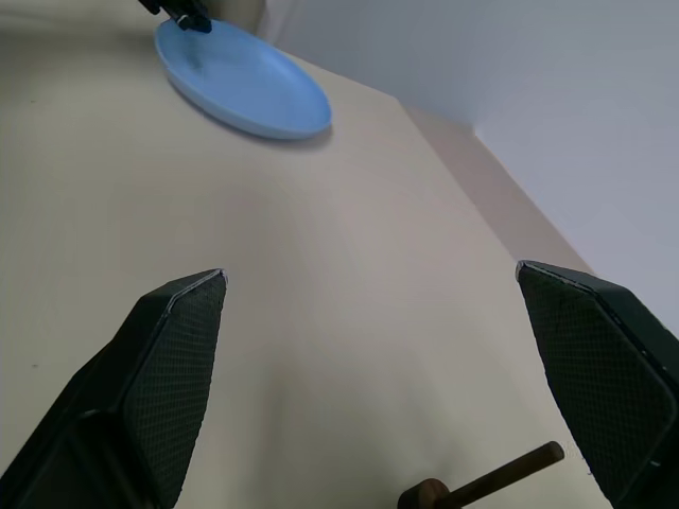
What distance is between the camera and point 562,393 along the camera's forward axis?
0.08m

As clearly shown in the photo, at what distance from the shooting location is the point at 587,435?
2.97 inches

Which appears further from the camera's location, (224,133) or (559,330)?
(224,133)

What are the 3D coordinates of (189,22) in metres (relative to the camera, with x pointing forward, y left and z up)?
(0.390, 0.136, 0.218)

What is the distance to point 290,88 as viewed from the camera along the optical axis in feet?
1.65

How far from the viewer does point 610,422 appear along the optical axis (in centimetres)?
6.9

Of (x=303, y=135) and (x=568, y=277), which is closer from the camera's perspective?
(x=568, y=277)

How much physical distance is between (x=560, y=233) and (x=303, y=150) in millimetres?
435

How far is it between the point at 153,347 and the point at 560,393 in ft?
0.26

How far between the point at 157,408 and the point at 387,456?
200 mm

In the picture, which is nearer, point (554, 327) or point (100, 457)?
point (100, 457)

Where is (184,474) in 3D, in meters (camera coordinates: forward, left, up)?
(0.075, 0.027, -0.040)

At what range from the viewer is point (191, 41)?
0.44 metres

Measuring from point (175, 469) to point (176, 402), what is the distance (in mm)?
11

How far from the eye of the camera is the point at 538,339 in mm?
95

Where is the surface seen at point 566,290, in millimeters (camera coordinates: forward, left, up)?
(81, -45, -7)

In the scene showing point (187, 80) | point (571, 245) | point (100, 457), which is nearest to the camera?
point (100, 457)

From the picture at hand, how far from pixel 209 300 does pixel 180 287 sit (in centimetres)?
1.3

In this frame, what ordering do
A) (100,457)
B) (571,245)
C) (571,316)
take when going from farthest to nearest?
(571,245), (571,316), (100,457)

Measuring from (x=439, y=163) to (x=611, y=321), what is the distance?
0.57 meters

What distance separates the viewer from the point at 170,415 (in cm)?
7.0

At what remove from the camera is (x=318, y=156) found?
0.45 meters

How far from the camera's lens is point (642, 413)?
6.1 centimetres
